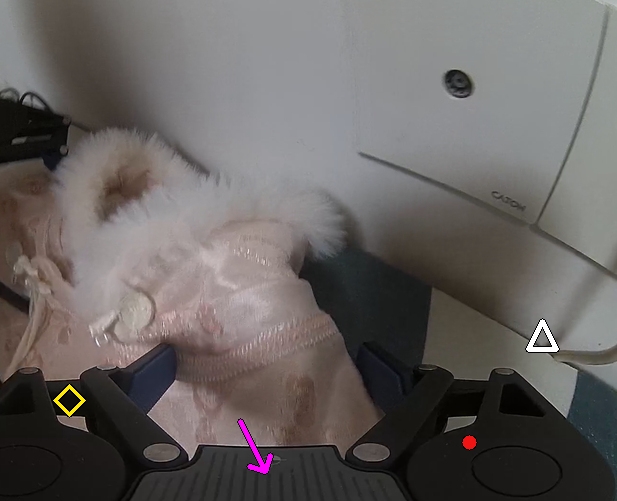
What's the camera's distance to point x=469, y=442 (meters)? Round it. 0.06m
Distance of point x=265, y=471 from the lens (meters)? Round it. 0.05m
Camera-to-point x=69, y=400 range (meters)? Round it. 0.07m
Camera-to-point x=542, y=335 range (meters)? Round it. 0.18m
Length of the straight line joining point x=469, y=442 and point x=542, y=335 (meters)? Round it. 0.17m
